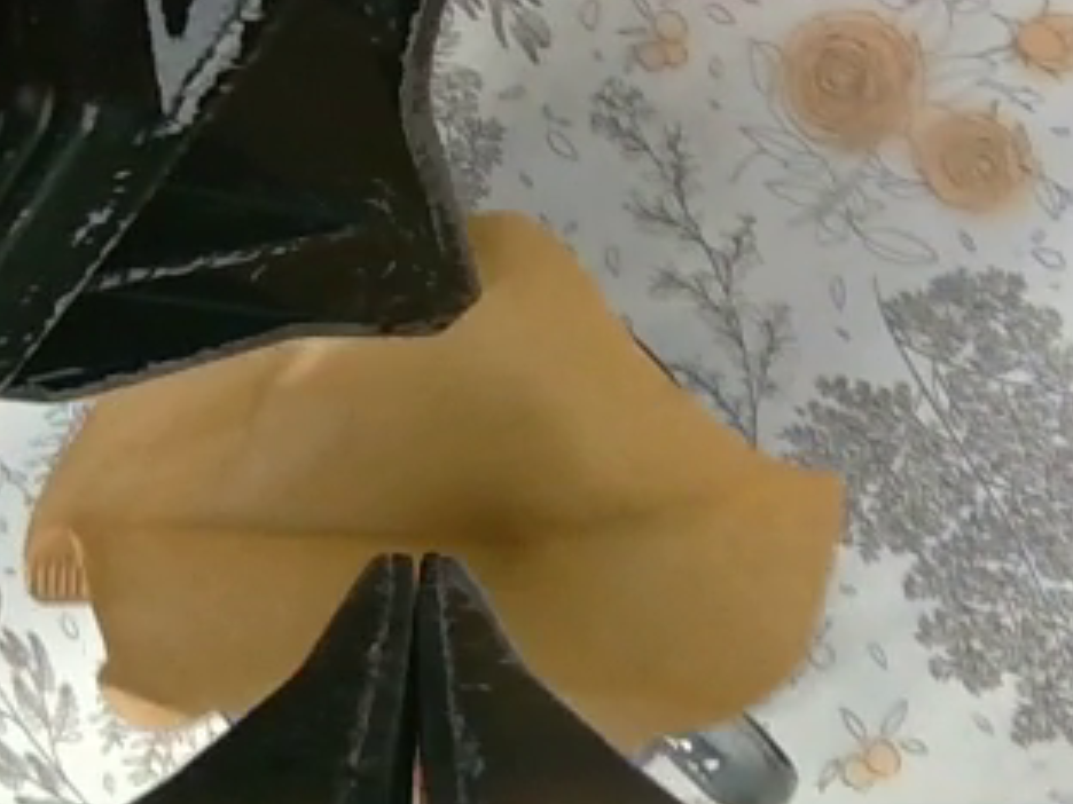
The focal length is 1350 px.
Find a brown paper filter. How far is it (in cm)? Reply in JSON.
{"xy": [644, 554], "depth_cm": 19.7}
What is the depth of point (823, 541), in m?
0.188
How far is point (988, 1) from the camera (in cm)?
37.1
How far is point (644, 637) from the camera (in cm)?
19.2
